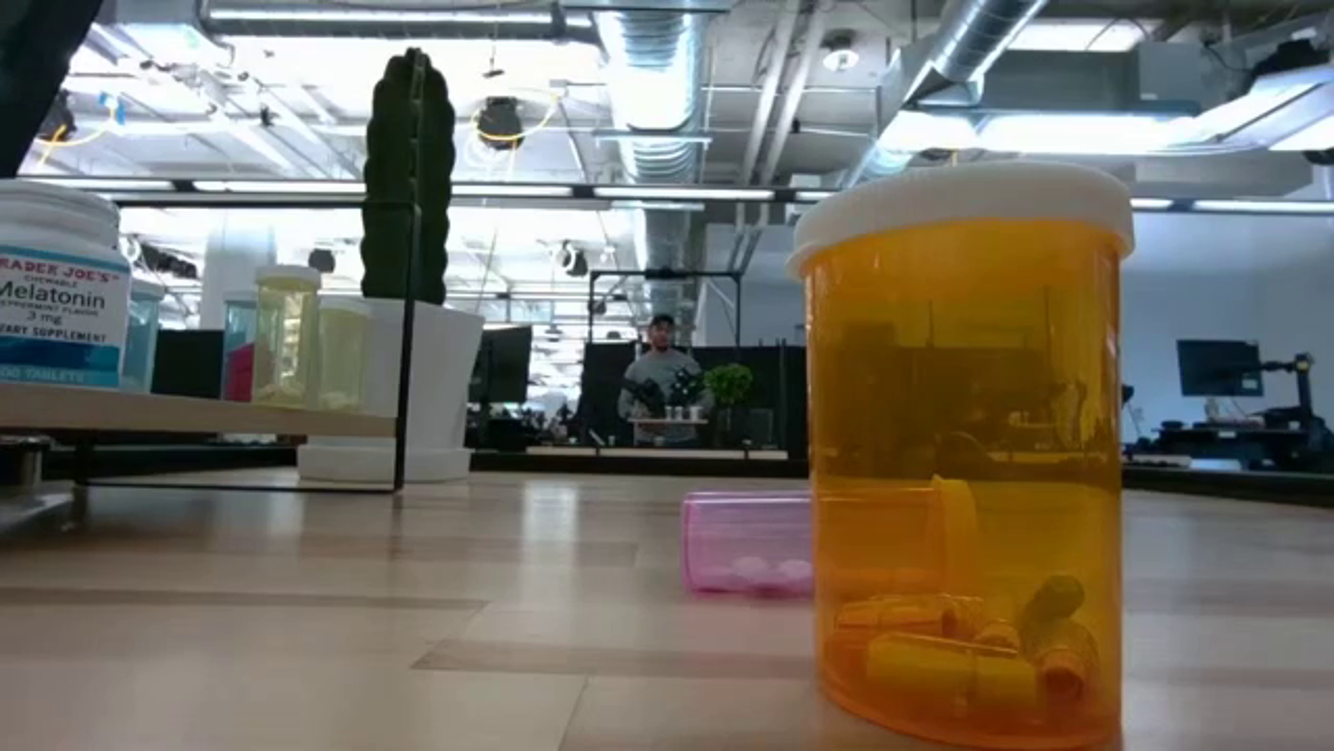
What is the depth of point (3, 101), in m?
0.383
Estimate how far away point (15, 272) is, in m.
0.411
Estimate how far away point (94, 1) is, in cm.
41.6
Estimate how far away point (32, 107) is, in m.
0.401
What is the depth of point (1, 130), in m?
0.388
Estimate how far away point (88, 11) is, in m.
0.415
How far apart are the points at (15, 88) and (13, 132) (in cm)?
2.5
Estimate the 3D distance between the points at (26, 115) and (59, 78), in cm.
3.1
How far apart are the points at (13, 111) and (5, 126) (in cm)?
1.0
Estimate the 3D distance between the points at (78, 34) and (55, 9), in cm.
2.0
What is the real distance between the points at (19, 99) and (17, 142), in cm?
2.6
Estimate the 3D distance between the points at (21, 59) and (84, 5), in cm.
5.3
